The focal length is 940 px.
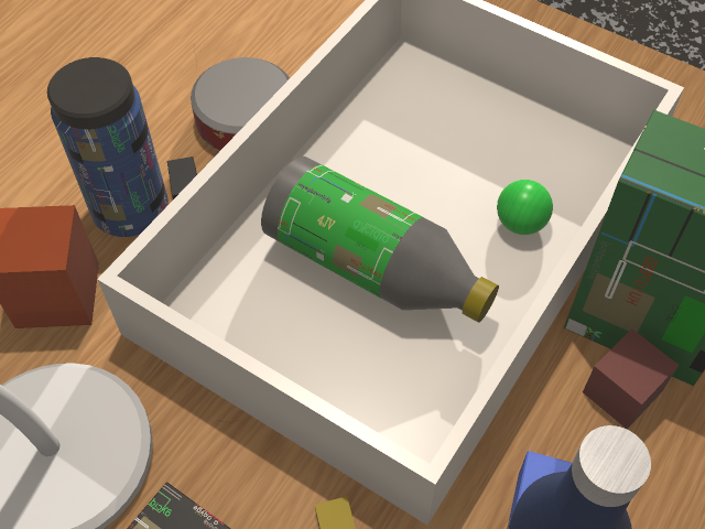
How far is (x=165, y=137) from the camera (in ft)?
2.605

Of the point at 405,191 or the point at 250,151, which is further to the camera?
the point at 405,191

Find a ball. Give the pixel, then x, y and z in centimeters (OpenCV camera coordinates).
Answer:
[524,207], at (12.9, -4.3, 70.1)

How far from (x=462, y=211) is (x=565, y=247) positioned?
0.283ft

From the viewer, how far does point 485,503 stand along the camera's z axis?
2.030ft

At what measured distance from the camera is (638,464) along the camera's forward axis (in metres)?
0.390

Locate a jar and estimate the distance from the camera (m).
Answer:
[108,144], 0.643 m

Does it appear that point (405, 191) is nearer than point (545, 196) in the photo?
No

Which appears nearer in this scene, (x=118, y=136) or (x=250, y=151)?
(x=118, y=136)

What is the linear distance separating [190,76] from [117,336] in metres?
0.262

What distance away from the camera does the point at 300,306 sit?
69.9cm

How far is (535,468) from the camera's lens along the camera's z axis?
589mm

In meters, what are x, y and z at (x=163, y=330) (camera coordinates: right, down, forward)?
(-0.125, 0.043, 0.626)

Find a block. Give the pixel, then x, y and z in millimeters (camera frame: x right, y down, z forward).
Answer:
(629,378), at (185, 76, 623)

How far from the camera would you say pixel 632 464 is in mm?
390

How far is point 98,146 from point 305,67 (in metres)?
0.179

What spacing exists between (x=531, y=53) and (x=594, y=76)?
2.22 inches

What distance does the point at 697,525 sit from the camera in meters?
0.609

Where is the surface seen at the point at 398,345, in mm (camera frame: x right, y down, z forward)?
(33, 59, 681)

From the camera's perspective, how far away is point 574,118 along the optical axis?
0.801 metres
